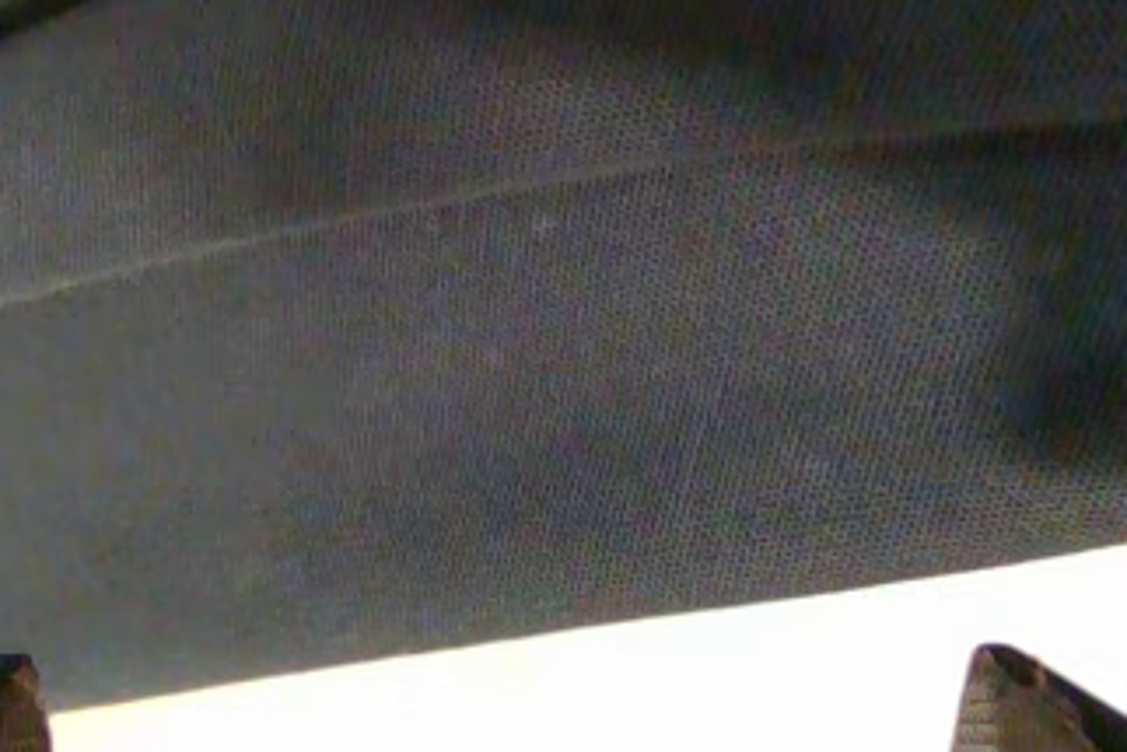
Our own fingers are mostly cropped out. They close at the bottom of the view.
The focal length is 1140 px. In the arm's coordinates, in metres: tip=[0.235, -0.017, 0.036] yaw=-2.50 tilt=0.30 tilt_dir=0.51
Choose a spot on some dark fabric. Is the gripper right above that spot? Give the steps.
Dark fabric: at (880, 162)
Spot straight below the gripper: (612, 470)
Gap right in the image ≈ 0.026 m
Gap up in the image ≈ 0.040 m
Image right, in the arm's axes = (cos(yaw), sin(yaw)) = (cos(-2.50), sin(-2.50)) = (-0.801, -0.598)
Image up, in the arm's axes = (-sin(yaw), cos(yaw)) = (0.598, -0.801)
Move = gap right * image right + gap up * image up = 0.026 * (-0.801, -0.598) + 0.040 * (0.598, -0.801) = (0.003, -0.048) m
Target = tip + move = (0.235, -0.017) + (0.003, -0.048) = (0.238, -0.065) m
Length of the move = sqrt(0.003^2 + (-0.048)^2) = 0.048 m
Lined up (within 0.02 m)? 0.048 >= 0.02, so no
